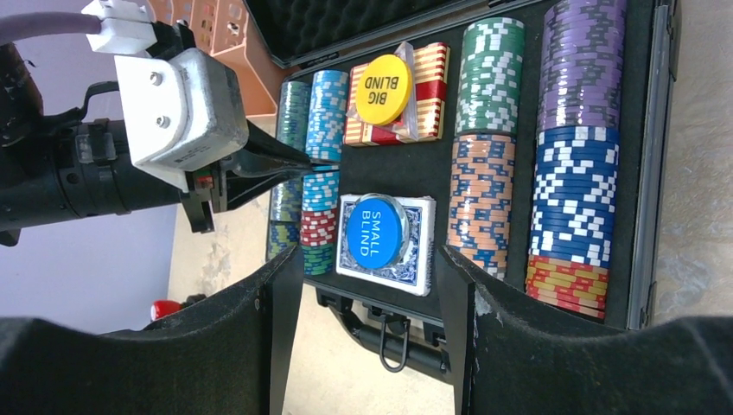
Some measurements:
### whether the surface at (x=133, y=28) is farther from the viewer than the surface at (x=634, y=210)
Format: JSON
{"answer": false}

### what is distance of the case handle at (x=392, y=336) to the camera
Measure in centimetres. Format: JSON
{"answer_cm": 31.8}

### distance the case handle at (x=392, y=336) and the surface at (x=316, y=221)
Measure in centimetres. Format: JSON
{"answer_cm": 11.8}

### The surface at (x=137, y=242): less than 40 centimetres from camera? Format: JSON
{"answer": false}

